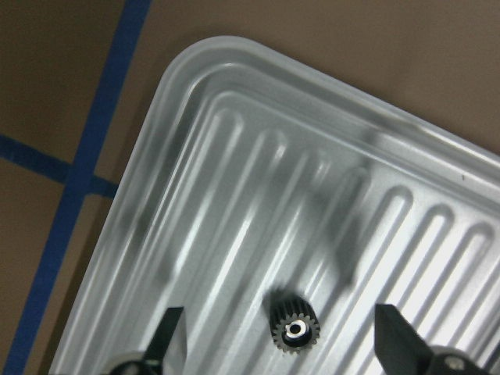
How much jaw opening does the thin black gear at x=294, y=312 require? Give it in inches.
0.8 in.
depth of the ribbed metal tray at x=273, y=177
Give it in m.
0.157 m.
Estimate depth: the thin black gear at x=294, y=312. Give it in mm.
157 mm.
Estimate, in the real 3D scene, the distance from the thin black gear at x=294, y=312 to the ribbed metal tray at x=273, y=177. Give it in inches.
2.3 in.
